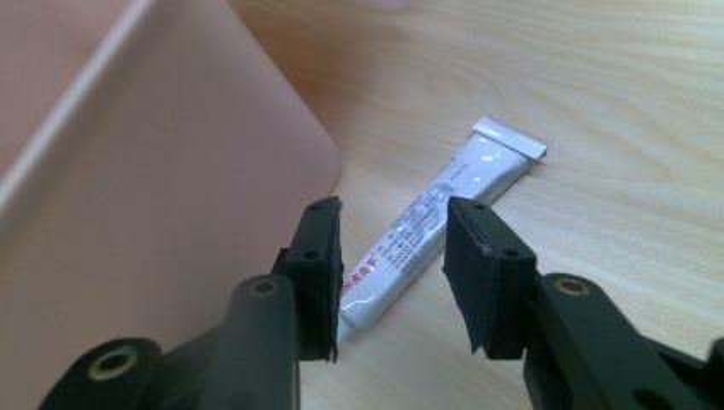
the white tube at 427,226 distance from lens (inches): 6.5
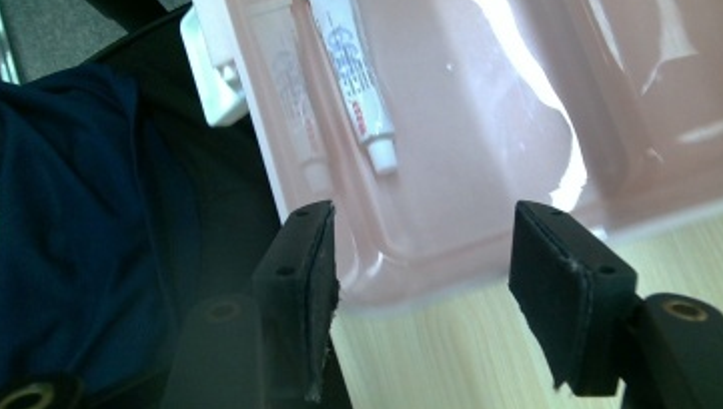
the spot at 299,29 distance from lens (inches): 10.6
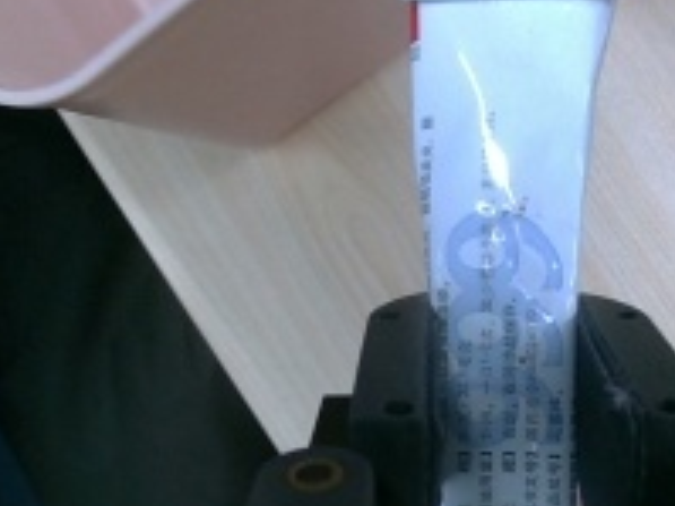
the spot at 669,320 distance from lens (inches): 9.5
